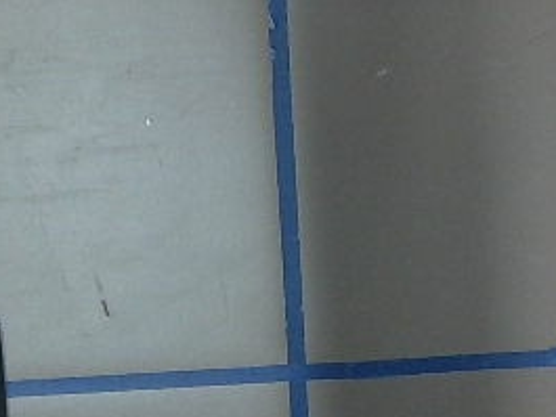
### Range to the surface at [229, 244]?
53.2 cm.

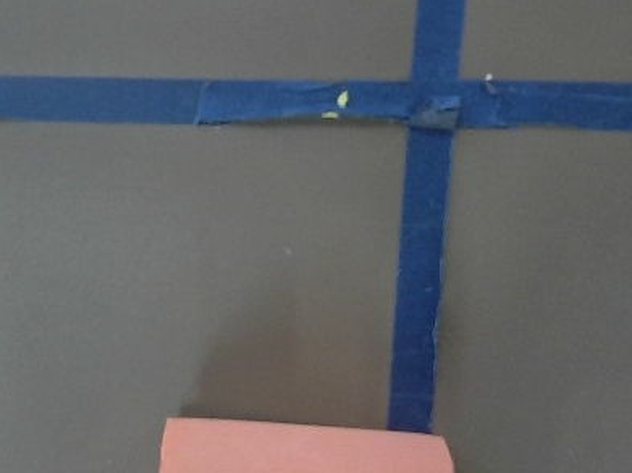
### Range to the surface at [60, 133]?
16.6 cm.

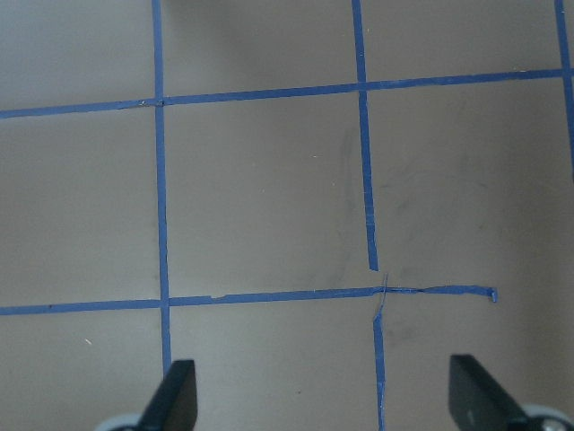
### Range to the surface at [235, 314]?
48.5 cm.

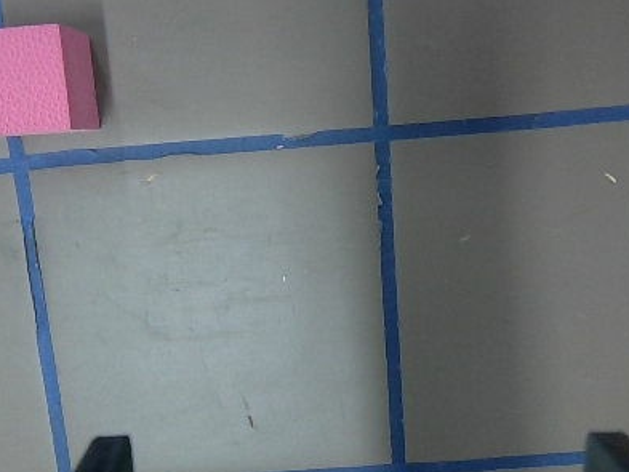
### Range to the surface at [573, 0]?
47.6 cm.

